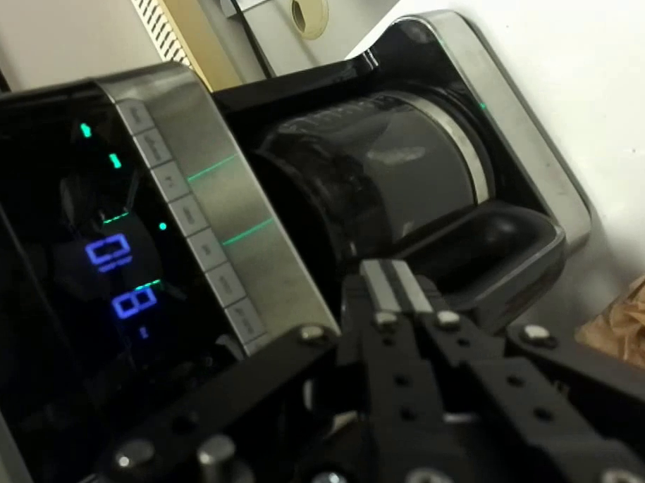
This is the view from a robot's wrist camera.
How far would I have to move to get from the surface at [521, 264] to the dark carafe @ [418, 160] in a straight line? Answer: ~3.3 inches
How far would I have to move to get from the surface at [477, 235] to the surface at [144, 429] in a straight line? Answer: ~9.7 inches
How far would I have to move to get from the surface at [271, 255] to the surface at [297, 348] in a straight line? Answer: ~4.2 inches
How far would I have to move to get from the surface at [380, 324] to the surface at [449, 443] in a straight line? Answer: ~1.9 inches
